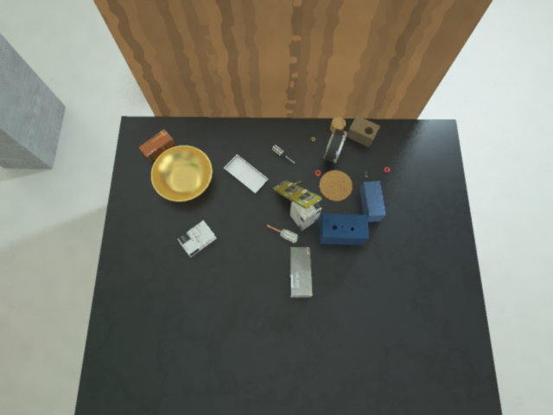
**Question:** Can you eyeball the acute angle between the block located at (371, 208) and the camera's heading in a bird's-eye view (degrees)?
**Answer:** 5 degrees.

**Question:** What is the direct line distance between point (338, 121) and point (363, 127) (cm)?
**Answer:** 6.9 cm.

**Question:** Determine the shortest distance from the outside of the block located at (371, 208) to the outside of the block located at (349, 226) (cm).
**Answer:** 0.7 cm.

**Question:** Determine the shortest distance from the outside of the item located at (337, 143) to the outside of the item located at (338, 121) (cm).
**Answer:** 1.6 cm.

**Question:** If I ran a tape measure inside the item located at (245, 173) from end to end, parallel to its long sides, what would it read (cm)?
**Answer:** 10.6 cm.

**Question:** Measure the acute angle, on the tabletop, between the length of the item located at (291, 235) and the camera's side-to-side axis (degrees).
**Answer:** 26 degrees.

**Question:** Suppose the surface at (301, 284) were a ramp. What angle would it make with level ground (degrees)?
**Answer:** 20 degrees.

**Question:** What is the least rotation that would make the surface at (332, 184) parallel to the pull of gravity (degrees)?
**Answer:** 90 degrees.

